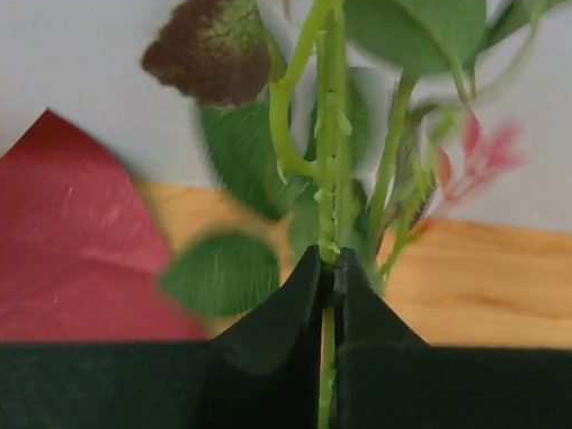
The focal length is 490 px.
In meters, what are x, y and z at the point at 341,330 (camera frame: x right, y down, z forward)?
(0.010, 0.021, 0.087)

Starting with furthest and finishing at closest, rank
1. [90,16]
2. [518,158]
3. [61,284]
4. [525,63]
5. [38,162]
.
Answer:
[38,162], [61,284], [518,158], [90,16], [525,63]

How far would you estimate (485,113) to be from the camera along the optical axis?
1.230 feet

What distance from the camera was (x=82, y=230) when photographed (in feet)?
1.542

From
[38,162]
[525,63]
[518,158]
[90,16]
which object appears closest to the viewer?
[525,63]

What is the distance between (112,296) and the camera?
437 mm

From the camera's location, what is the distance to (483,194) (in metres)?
0.456

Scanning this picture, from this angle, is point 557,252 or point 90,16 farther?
point 557,252

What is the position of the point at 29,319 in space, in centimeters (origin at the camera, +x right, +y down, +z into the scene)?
(-20.5, 8.5, 42.7)

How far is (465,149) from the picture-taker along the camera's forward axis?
0.410m

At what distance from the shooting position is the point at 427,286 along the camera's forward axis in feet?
1.472

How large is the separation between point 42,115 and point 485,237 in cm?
43.5

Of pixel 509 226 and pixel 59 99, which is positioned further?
pixel 509 226

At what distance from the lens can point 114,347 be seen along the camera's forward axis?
1.42 inches

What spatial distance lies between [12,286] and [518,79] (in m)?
0.446

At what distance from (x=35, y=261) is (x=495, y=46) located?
42.0cm

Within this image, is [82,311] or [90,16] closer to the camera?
[90,16]

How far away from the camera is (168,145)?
46.5cm

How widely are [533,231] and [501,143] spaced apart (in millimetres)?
142

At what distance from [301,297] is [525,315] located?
1.333ft

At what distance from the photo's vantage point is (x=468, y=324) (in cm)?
42.8

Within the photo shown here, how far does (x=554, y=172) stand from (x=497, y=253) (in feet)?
0.330

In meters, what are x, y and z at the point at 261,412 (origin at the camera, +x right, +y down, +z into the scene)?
(-0.002, 0.020, 0.050)
